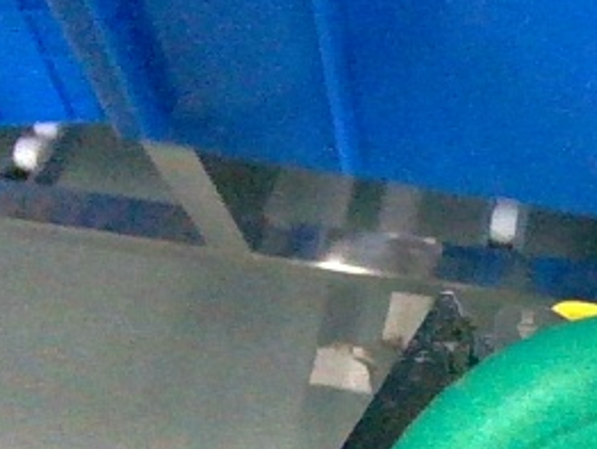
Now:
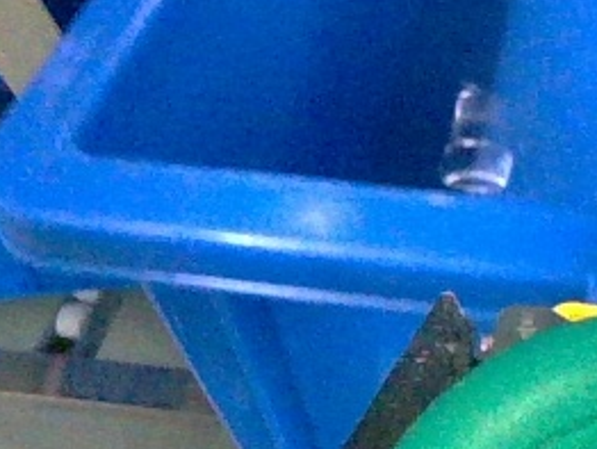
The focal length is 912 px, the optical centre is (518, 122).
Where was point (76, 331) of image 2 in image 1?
[33, 161]
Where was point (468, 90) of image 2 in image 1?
out of view
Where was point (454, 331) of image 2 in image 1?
on the gripper
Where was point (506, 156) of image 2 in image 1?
out of view
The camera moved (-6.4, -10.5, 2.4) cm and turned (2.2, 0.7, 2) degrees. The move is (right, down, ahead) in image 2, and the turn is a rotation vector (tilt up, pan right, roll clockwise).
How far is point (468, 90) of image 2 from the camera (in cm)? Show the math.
Same point in image 1: out of view, so can't triangulate
Estimated depth ≈ 44.8 cm
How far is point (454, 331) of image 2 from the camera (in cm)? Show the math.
Same point in image 1: it moves with the camera, so can't triangulate
Estimated depth ≈ 9.2 cm
